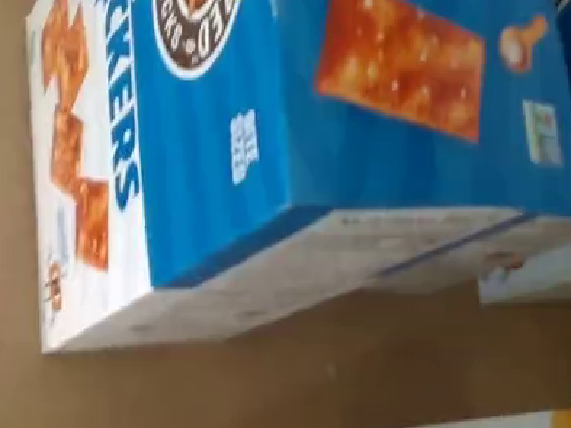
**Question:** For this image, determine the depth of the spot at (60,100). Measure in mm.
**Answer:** Roughly 303mm from the viewpoint.

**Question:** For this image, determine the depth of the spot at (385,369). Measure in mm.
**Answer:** Roughly 392mm from the viewpoint.

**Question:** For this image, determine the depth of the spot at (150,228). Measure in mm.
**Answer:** Roughly 219mm from the viewpoint.

